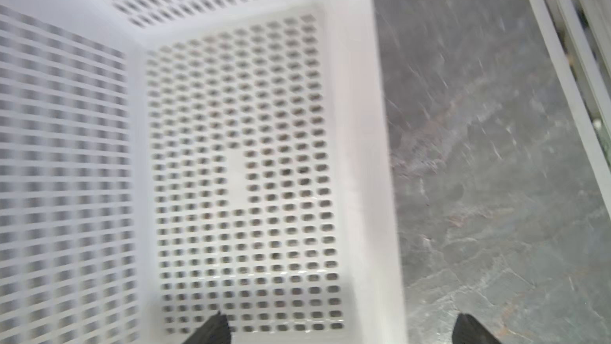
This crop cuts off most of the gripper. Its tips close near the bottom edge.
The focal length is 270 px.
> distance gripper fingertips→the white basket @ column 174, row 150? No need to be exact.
22 centimeters
